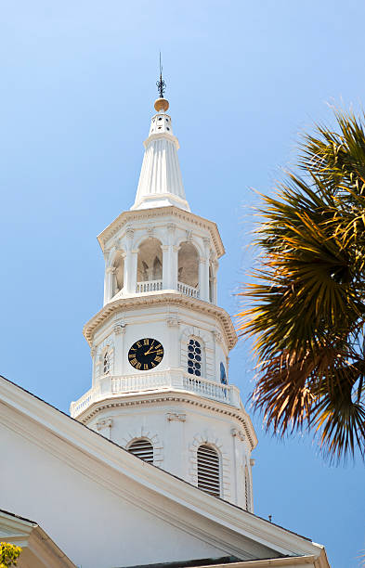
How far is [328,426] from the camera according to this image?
41.9ft

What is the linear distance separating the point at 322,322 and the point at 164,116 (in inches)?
1580

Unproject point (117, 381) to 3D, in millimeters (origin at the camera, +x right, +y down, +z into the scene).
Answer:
(-2941, 4432, 38094)

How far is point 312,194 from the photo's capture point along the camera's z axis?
42.8 ft

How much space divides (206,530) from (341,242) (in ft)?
31.2

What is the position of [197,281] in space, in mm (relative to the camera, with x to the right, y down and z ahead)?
(810, -127, 45906)

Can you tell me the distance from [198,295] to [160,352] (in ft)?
13.0

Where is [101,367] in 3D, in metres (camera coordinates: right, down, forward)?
(-3.90, 4.06, 40.69)

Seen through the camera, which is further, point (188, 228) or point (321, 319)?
point (188, 228)

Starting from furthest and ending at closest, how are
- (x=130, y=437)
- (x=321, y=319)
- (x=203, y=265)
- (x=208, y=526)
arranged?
(x=203, y=265) → (x=130, y=437) → (x=208, y=526) → (x=321, y=319)

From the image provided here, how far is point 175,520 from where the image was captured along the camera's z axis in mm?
19391

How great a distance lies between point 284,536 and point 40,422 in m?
6.37

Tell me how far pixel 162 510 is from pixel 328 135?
10043 millimetres

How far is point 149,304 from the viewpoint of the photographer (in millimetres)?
40156

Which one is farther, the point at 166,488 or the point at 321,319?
the point at 166,488

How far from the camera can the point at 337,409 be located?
1281cm

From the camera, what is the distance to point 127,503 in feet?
64.5

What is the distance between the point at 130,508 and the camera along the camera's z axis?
19.6 metres

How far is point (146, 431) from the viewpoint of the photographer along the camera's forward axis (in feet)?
119

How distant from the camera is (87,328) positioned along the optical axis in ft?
138

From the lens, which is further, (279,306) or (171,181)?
(171,181)

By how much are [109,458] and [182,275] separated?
1061 inches

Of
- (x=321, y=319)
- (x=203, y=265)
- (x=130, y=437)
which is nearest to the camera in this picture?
(x=321, y=319)
